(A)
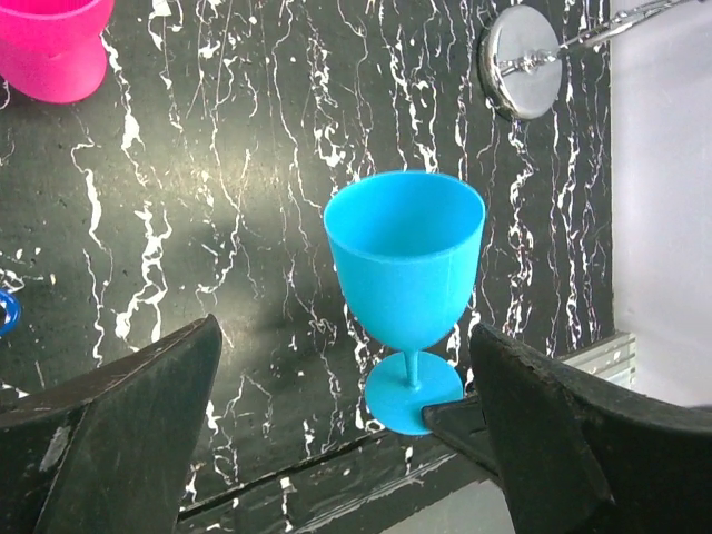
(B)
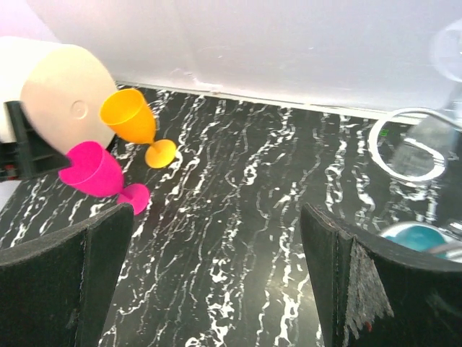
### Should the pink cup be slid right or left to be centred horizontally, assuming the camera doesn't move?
right

